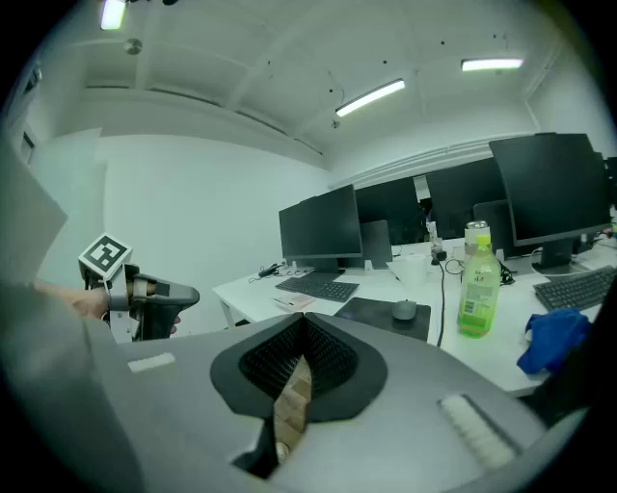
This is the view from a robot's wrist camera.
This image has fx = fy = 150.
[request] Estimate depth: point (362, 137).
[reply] 2.5m
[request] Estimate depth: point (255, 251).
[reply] 1.7m
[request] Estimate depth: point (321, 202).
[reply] 0.7m
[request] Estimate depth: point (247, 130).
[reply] 1.8m
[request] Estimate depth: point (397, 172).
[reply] 2.2m
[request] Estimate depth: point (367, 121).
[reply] 2.2m
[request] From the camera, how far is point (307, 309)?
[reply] 0.5m
